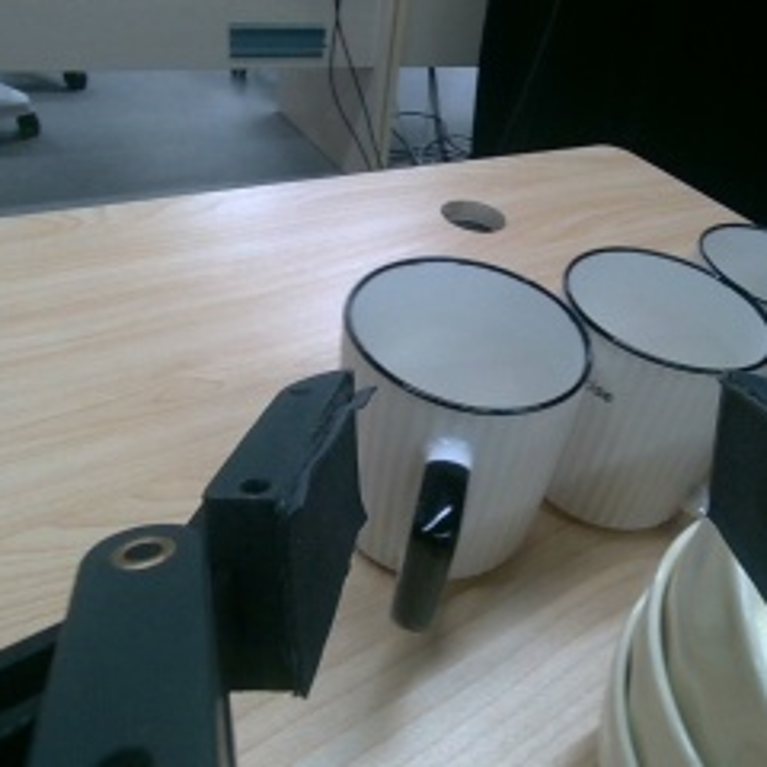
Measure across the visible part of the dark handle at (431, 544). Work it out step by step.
Real span ≈ 5.3 cm
Edge pixels: (411, 627), (452, 462)
Span in pixels = √((452 − 411)² + (627 − 462)²) = 170 px
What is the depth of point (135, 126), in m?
1.83
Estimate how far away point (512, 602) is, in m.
0.27
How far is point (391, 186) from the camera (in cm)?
52.8
